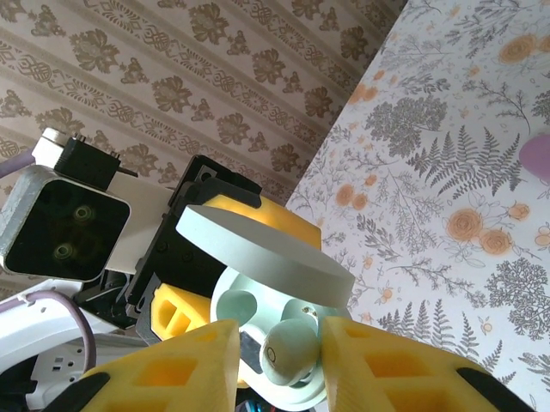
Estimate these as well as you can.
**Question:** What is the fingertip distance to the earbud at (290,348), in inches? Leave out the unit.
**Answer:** 0.2

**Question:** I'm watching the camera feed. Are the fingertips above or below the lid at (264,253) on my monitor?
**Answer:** below

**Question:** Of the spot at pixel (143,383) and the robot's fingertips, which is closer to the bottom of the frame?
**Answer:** the spot at pixel (143,383)

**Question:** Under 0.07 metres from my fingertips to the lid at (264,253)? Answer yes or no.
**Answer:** yes

